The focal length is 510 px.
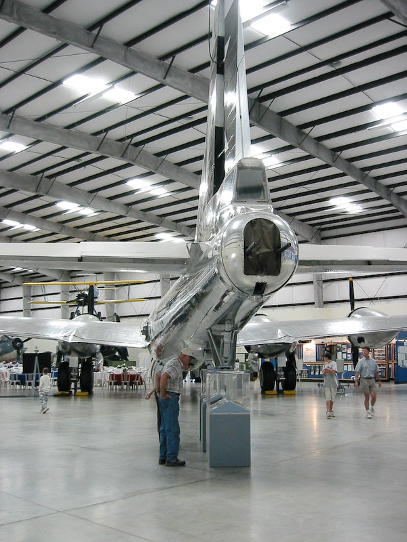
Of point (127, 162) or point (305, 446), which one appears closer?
point (305, 446)

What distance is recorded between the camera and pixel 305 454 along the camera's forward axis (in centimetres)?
695

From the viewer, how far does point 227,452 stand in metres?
6.18

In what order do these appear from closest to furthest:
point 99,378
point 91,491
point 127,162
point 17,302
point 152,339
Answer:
point 91,491 → point 152,339 → point 127,162 → point 99,378 → point 17,302

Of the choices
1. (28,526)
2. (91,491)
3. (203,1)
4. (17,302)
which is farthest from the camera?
(17,302)

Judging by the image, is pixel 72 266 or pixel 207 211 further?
pixel 207 211

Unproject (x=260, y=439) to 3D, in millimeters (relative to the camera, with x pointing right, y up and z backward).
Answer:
(922, -2710, -8258)

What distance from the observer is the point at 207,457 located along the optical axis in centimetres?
641

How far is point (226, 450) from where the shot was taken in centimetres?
618

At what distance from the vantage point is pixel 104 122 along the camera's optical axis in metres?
19.0

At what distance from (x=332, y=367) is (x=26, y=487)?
7568 mm

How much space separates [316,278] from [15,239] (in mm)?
20641

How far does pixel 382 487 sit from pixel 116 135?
17.6m

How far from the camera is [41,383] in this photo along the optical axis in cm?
1223

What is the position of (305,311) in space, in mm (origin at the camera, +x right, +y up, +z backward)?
(6329, -2502, -31844)

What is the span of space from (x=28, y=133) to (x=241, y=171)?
14848mm

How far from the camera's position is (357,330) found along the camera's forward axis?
44.2 feet

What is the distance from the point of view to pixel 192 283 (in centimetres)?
675

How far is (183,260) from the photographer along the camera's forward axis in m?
6.21

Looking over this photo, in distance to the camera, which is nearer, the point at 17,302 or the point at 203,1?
the point at 203,1

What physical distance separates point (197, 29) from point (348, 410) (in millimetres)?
10690

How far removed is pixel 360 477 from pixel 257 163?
141 inches

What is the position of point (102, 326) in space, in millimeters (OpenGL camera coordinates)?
(-2985, -1658, -15219)
